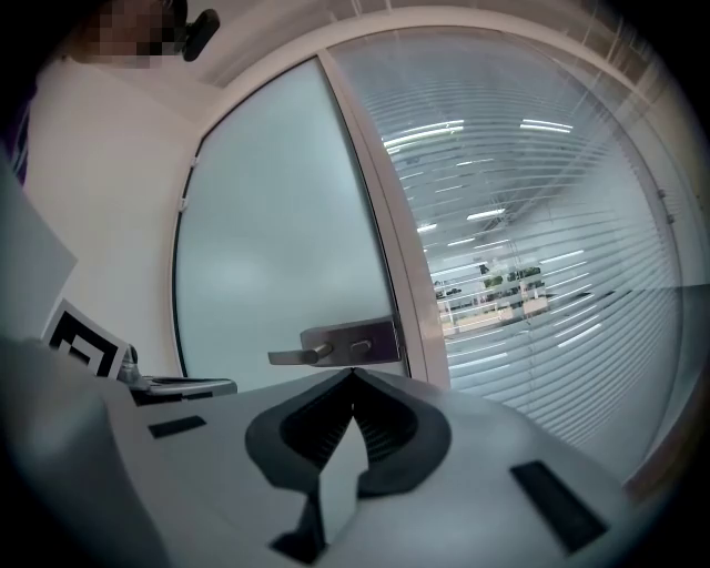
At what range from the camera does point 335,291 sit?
0.30 m

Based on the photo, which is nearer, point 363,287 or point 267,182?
point 363,287

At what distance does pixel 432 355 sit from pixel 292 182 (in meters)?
0.46

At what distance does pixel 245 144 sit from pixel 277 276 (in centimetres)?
58.0

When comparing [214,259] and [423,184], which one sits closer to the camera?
[423,184]

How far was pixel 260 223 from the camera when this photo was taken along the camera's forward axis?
37.2cm

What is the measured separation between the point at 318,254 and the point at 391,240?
0.14m

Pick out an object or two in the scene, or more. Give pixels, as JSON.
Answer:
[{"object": "handle", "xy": [333, 347]}]

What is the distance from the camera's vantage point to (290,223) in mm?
343

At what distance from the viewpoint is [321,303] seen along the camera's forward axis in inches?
12.17

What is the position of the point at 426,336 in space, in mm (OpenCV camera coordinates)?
(100, 72, 221)

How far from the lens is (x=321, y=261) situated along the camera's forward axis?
0.32 m

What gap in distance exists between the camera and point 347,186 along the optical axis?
12.11 inches

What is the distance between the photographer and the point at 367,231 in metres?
0.29

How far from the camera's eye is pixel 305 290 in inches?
12.59

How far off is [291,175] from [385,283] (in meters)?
0.35

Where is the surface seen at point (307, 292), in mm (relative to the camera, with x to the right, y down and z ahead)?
(-93, 13, 318)

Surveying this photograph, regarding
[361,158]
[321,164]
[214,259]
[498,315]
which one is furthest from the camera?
[214,259]
